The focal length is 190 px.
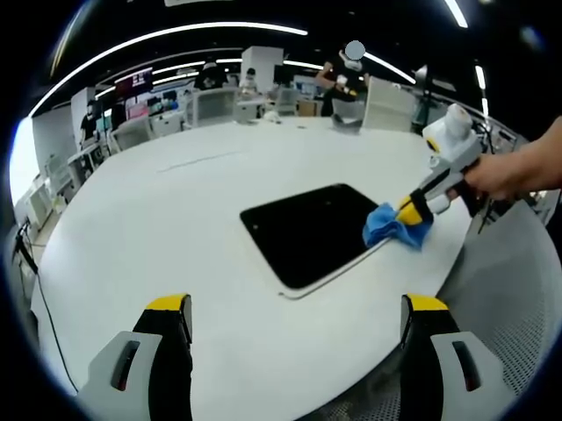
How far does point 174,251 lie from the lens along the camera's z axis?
219 millimetres

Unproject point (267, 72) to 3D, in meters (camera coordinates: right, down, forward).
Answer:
(-0.734, -4.445, 4.541)

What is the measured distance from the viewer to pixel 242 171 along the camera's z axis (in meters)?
0.419

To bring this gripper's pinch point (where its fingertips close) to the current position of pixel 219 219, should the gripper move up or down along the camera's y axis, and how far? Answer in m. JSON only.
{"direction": "up", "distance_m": 0.043}

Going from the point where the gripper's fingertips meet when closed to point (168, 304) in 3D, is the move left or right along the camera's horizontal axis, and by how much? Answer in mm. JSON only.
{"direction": "left", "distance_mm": 66}

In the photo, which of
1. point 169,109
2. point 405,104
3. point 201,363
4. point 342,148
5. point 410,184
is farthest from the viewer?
point 169,109

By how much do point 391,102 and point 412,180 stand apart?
977 mm

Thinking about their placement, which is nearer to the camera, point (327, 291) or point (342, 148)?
point (327, 291)

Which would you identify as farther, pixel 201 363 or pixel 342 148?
pixel 342 148

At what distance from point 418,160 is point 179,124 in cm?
270.1

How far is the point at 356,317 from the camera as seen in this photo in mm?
163

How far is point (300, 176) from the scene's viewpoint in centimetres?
40.7

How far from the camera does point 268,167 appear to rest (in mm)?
443

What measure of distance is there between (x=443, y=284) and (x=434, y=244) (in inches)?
3.40

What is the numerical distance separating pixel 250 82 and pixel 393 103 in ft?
11.998

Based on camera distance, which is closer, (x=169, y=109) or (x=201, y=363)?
(x=201, y=363)

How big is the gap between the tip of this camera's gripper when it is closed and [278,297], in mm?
69

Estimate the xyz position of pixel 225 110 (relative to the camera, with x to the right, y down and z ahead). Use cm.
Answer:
(-64.1, -102.3, 153.4)

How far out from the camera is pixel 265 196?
336mm

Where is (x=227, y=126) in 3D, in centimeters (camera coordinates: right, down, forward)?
(-34.0, -47.5, 88.7)

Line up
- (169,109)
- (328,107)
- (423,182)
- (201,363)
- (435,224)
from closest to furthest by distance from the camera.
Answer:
(201,363), (423,182), (435,224), (328,107), (169,109)

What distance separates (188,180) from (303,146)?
1.266ft

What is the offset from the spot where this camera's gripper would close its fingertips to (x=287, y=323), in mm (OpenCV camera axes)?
(-1, 55, 35)

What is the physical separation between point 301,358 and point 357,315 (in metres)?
0.073

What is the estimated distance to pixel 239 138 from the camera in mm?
675

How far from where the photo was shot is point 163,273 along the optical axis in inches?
7.41

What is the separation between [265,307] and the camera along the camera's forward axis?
17.2 centimetres
